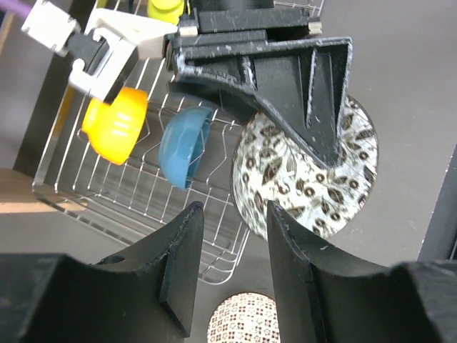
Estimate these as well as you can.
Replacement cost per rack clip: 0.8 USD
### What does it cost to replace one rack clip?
Replacing one rack clip costs 0.8 USD.

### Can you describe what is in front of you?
A wire rack sits on a grey surface, holding orange, blue and yellow items. A black gripper with a speckled plate-like item by it is over the rack, and another speckled round item lies near the bottom of the view. Two dark gripper fingers reach in from the lower edge.

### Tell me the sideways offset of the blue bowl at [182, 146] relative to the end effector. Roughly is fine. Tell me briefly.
6 centimetres to the left, approximately.

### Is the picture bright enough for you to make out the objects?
Yes, it's well lit.

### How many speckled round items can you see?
Two.

